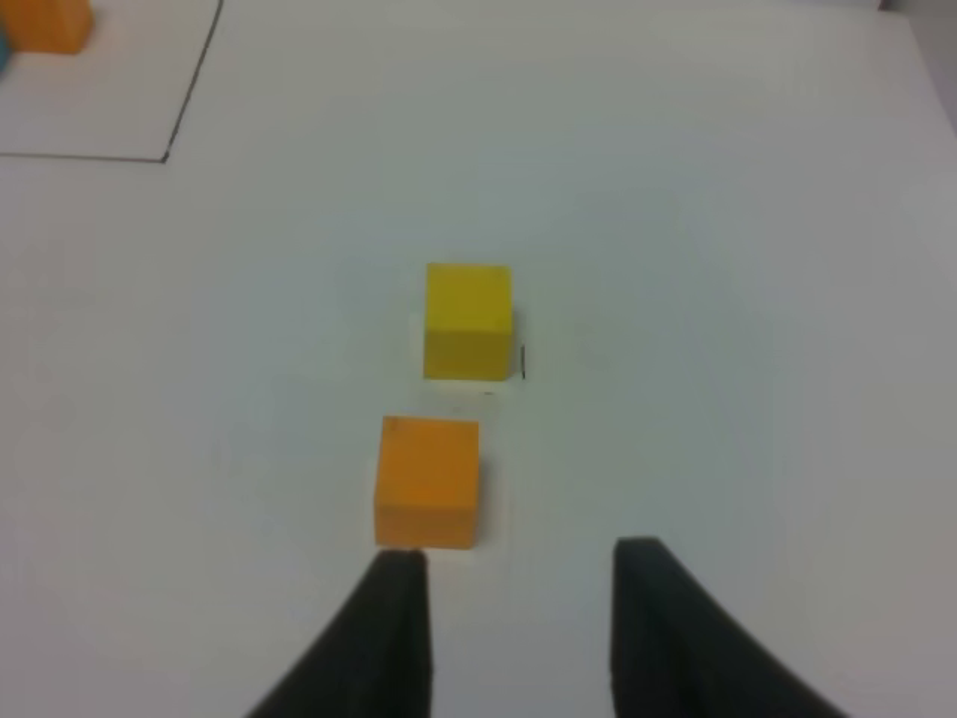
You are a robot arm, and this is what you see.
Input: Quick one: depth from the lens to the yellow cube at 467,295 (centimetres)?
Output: 42.6 cm or so.
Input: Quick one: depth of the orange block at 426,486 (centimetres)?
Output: 36.1 cm or so.
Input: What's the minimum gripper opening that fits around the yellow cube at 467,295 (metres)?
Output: The yellow cube at 467,295: about 0.039 m.
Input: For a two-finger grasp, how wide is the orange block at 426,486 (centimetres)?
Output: Maybe 4.0 cm.
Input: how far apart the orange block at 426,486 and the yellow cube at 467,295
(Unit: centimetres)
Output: 10.5 cm or so.
